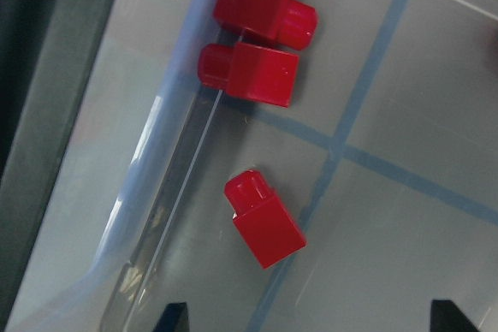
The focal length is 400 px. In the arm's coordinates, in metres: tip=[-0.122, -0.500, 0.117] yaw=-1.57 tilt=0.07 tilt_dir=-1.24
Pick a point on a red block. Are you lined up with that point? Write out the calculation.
Red block: at (263, 221)
Going straight down, the gripper lands at: (289, 250)
Gap right in the picture ≈ -0.015 m
Gap up in the picture ≈ 0.019 m
Picture right, in the arm's axes = (cos(yaw), sin(yaw)) = (cos(-1.57), sin(-1.57)) = (0.001, -1.000)
Picture up, in the arm's axes = (-sin(yaw), cos(yaw)) = (1.000, 0.001)
Move = gap right * picture right + gap up * picture up = -0.015 * (0.001, -1.000) + 0.019 * (1.000, 0.001) = (0.019, 0.015) m
New position = tip + move = (-0.122, -0.500) + (0.019, 0.015) = (-0.103, -0.485) m
Length of the move = sqrt(0.019^2 + 0.015^2) = 0.024 m
Lined up (within 0.02 m)? 0.024 >= 0.02, so no
